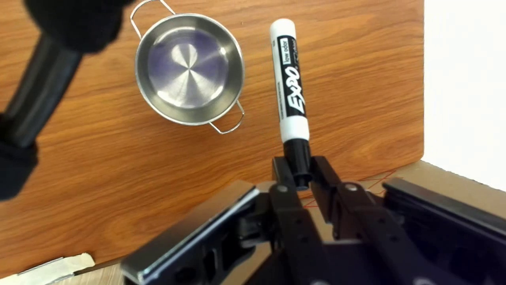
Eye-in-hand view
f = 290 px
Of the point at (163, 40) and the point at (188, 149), the point at (163, 40) is higher.
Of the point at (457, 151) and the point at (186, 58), the point at (186, 58) is higher.
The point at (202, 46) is 0.024 m above the table.
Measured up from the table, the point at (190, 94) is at 0.016 m.
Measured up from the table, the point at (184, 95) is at 0.016 m.
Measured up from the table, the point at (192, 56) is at 0.021 m.
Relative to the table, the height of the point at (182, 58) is 0.023 m.
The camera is 0.344 m above the table.
